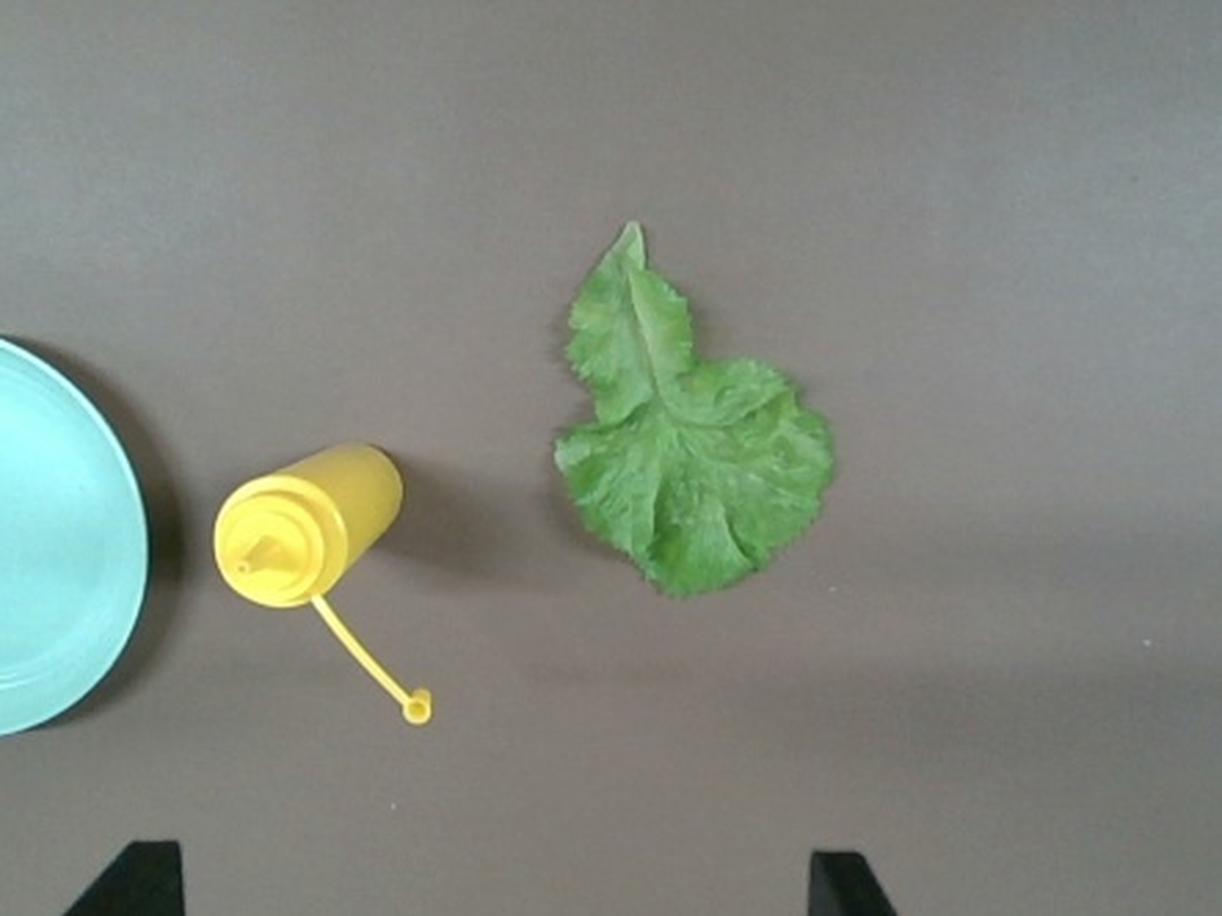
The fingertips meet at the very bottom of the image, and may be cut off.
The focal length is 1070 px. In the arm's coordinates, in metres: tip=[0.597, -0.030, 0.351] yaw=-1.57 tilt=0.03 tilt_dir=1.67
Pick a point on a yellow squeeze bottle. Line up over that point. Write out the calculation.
Yellow squeeze bottle: pixel (296, 528)
Spot straight below the gripper: (567, 521)
Error right in the picture ≈ -0.089 m
Error up in the picture ≈ 0.022 m
Picture right, in the arm's axes = (cos(yaw), sin(yaw)) = (cos(-1.57), sin(-1.57)) = (0.001, -1.000)
Picture up, in the arm's axes = (-sin(yaw), cos(yaw)) = (1.000, 0.001)
Move = error right × picture right + error up × picture up = -0.089 × (0.001, -1.000) + 0.022 × (1.000, 0.001) = (0.022, 0.089) m
New position = tip + move = (0.597, -0.030) + (0.022, 0.089) = (0.619, 0.059) m
Length of the move = √(0.022² + 0.089²) = 0.092 m
Lined up before the move (within 0.02 m)? 0.092 ≥ 0.02, so no
